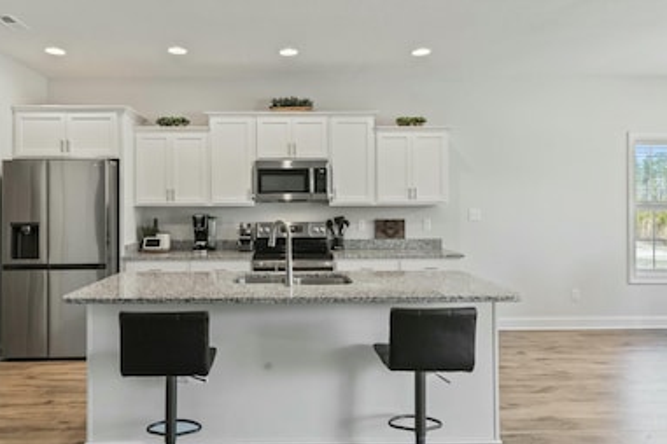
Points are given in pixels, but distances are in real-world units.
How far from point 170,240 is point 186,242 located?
6.5 inches

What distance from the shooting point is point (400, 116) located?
202 inches

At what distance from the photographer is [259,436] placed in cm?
267

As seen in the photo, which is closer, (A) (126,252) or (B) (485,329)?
(B) (485,329)

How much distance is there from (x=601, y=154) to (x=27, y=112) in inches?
228

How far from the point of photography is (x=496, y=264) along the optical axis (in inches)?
209

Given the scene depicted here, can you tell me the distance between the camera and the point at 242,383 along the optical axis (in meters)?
2.66

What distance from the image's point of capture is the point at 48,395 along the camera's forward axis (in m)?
3.24

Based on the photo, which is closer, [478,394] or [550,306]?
[478,394]

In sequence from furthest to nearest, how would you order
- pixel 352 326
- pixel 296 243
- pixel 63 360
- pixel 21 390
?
pixel 296 243
pixel 63 360
pixel 21 390
pixel 352 326

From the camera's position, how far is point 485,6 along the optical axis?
3.29 meters

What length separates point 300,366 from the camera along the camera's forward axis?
2.69 metres

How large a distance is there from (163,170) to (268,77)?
4.82 feet

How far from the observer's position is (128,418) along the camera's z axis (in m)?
2.60

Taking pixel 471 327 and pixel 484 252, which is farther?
pixel 484 252

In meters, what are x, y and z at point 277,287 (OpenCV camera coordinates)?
(-0.32, 0.36, 2.63)

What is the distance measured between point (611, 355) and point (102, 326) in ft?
13.8

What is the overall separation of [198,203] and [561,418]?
11.1 ft

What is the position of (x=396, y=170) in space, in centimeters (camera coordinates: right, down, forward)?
(60, -52, 480)

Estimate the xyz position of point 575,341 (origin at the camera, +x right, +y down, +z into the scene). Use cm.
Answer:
(230, 115, 488)

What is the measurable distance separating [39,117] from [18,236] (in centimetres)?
110

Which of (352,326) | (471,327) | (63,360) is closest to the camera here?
(471,327)

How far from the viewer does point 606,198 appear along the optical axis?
539cm
